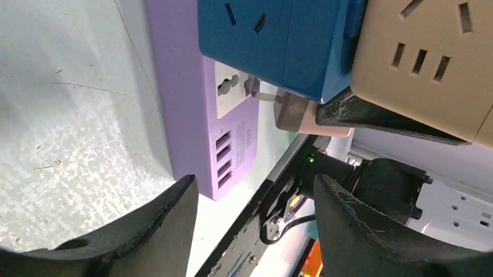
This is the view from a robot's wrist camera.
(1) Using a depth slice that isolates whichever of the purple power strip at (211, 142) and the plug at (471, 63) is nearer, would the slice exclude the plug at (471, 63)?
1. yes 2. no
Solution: 2. no
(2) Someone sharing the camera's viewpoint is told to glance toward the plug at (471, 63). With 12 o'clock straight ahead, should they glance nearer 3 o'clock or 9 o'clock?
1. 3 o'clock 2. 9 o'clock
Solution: 1. 3 o'clock
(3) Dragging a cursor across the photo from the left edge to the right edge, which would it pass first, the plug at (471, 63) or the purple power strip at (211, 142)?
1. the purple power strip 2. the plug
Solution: 1. the purple power strip
